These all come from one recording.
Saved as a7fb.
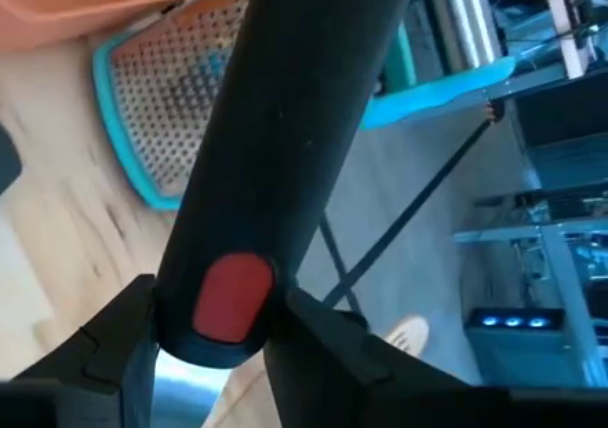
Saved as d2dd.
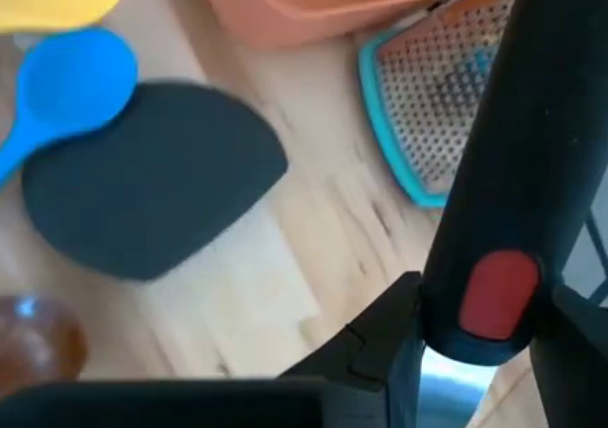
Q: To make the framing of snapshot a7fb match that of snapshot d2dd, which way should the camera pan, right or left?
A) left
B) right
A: A
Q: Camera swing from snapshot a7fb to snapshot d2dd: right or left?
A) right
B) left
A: B
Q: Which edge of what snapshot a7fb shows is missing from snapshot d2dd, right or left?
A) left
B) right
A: B
